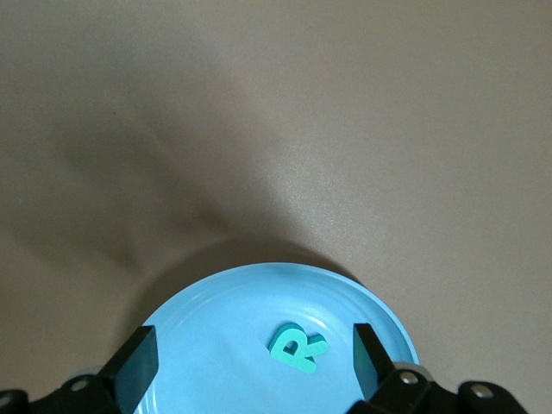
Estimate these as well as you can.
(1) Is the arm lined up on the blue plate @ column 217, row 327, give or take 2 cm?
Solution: No
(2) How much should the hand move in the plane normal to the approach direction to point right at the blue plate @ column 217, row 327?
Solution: Left: 2.8 cm, down: 2.3 cm
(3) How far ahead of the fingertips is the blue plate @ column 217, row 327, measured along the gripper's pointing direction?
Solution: ~5.0 cm
